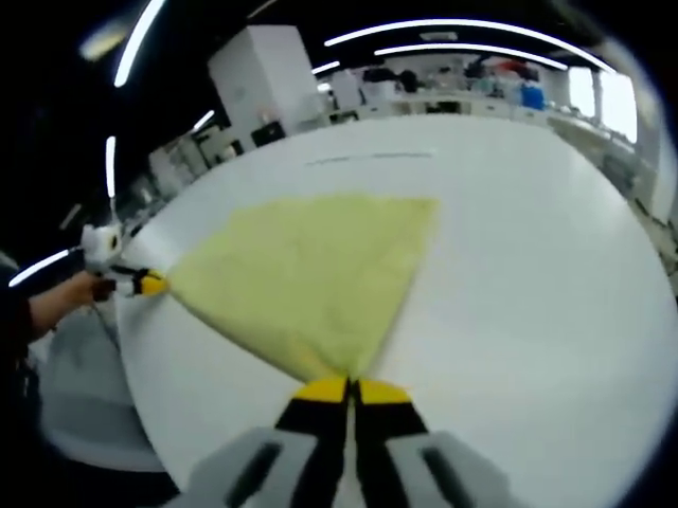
Question: Estimate the camera's range to the garment at 313,270.
A) 0.188 m B) 0.380 m
Answer: A)

Question: how far apart pixel 499,417 and the garment at 313,270
A) 0.041 m B) 0.020 m C) 0.085 m D) 0.175 m
Answer: D)

Question: Tell me: pixel 272,110 or pixel 220,314, which is nearer the camera?
A) pixel 220,314 B) pixel 272,110
Answer: A)

Question: Depth-wise, which is further back, pixel 209,298 or pixel 176,145?
A) pixel 209,298 B) pixel 176,145
Answer: B)

Question: Give the depth of pixel 411,145 relative to the camera.
A) 0.829 m B) 1.683 m C) 0.408 m
Answer: C)

Question: Determine whether pixel 463,213 is positioned farther from the camera than pixel 499,417.
A) No B) Yes
Answer: B)

